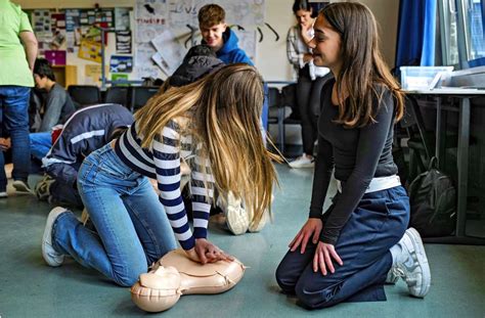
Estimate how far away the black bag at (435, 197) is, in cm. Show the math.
Endpoints: (432, 156), (432, 237)
Actual size ≈ 35.3 cm
Apparent size = 237 - 156 = 81 px
Focal length ≈ 540 px
Depth = focal length · actual size / apparent size = 540 · 35.3 / 81 = 235.3 cm
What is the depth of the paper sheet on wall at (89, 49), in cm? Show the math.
Endpoints: (77, 51), (101, 51)
Actual size ≈ 27.0 cm
Apparent size = 101 - 77 = 24 px
Depth = focal length · actual size / apparent size = 540 · 27.0 / 24 = 607.5 cm
